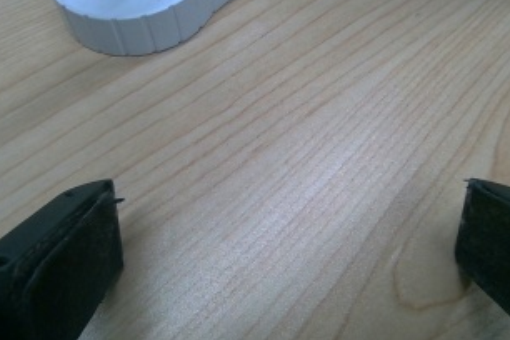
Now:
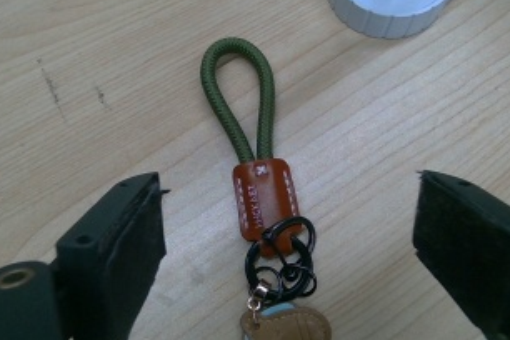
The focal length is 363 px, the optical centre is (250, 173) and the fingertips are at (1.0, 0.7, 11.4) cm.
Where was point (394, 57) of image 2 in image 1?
[139, 78]
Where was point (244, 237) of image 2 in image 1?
out of view
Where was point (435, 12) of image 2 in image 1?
[183, 15]
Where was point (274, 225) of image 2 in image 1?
out of view
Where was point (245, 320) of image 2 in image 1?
out of view
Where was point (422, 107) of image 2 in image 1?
[171, 138]
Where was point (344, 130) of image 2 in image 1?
[50, 182]
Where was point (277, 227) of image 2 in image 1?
out of view
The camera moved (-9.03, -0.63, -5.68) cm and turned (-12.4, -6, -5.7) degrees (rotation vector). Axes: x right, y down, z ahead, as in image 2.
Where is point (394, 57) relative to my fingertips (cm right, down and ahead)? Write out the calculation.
In image 1: (139, 78)
Lens distortion: small
Without the rotation = (139, 78) rotated by (12.4, 6, 5.7) degrees = (186, -18)
Disparity in x = 186 - 394 = -208 px
Pixels from centre = 186 - 250 = -64 px
Depth = (focal length * move right - pixels from centre * move ahead) / disparity = (363 * (-9.03) - (-64) * (-5.68)) / (-208) = (-3277.89 - 363.52) / (-208) = -3641.41 / (-208) = 17.5 cm
Right of the camera = (x - centre x) * depth / focal length = (394 - 250) * 17.5 / 363 = 6.9 cm
Down from the camera = (y - centre y) * depth / focal length = (57 - 173) * 17.5 / 363 = -5.6 cm
Offset = (right, down, depth) - fingertips = (6.9, -5.6, 17.5) - (1.0, 0.7, 11.4) = (5.9, -6.3, 6.1) cm
Between the fingers? no
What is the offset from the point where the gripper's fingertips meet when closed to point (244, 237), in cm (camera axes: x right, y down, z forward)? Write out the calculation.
In image 1: out of view, so can't triangulate
Depth ~ 15.1 cm
Right of the camera = (x - centre x) * depth / focal length = (244 - 250) * 15.1 / 363 = -0.2 cm
Down from the camera = (y - centre y) * depth / focal length = (237 - 173) * 15.1 / 363 = 2.7 cm
Offset = (right, down, depth) - fingertips = (-0.2, 2.7, 15.1) - (1.0, 0.7, 11.4) = (-1.2, 2.0, 3.7) cm
Between the fingers? no
